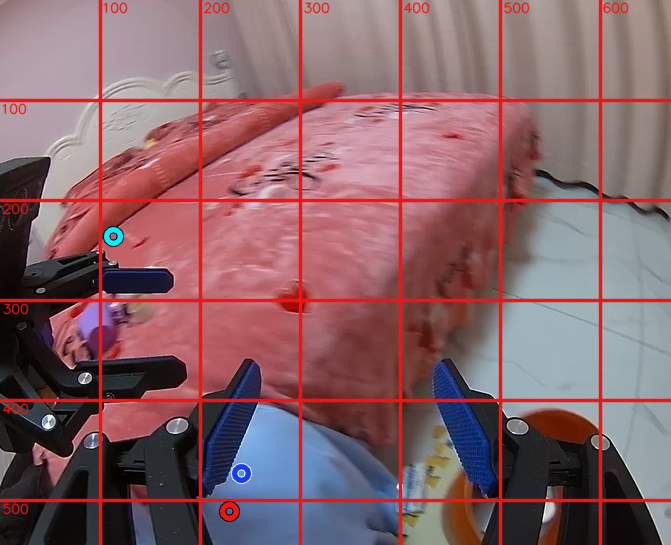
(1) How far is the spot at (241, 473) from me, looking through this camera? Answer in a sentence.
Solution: I'd estimate 20.7 cm.
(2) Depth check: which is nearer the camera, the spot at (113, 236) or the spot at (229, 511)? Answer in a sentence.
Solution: The spot at (229, 511) is closer.
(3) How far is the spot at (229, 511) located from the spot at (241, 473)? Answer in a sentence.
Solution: That's roughly 3.7 cm.
